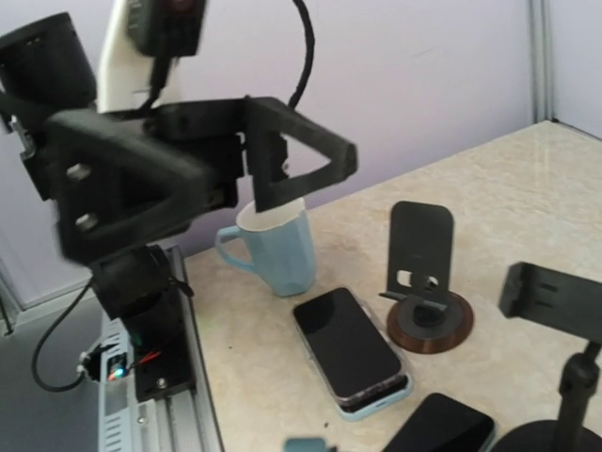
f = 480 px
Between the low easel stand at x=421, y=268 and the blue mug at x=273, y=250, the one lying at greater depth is the blue mug.
